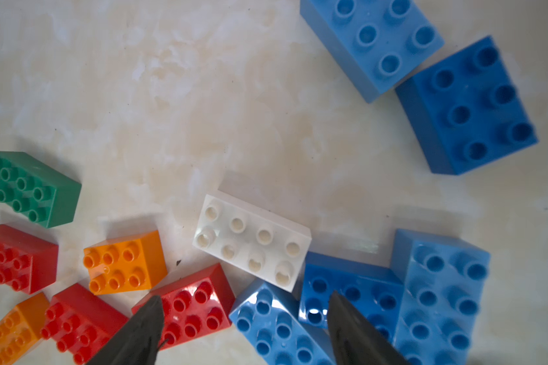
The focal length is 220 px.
1. If objects are stored in an array ordered by image column, with index 0 at the left, which gets index 0: the orange brick near 124,262 or the light blue brick near 379,36?
Options: the light blue brick | the orange brick
the orange brick
2. Claim one: the green brick near 42,194 sits left of the light blue brick near 379,36. Claim two: the green brick near 42,194 sits right of the light blue brick near 379,36. Which claim is true, the first claim or the second claim?
Options: the first claim | the second claim
the first claim
3. Consider two claims. First: the light blue brick near 379,36 is farther from the lens than the green brick near 42,194. Second: the green brick near 42,194 is farther from the lens than the light blue brick near 379,36. Which one is wrong, the first claim or the second claim?
Options: the first claim | the second claim
the first claim
4. If a torch held at the camera lights two identical objects, which ends up lit more strongly, the light blue brick near 379,36 or the green brick near 42,194?
Options: the green brick | the light blue brick
the light blue brick
5. In standard image coordinates, where y grows downward, which of the light blue brick near 379,36 or the green brick near 42,194 has the smaller y value?
Options: the light blue brick | the green brick
the light blue brick
